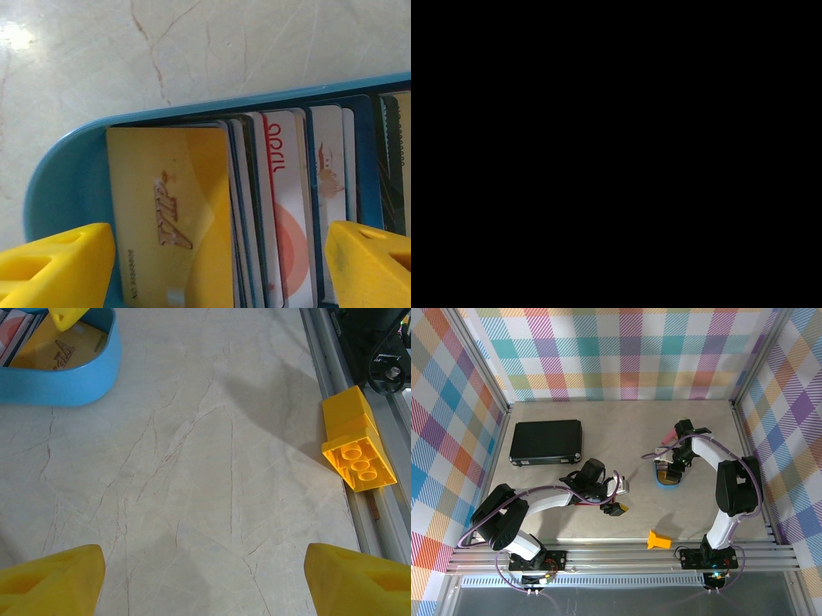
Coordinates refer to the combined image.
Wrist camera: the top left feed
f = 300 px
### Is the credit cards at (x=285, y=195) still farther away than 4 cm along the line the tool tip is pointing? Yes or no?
no

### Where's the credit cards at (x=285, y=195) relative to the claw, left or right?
right

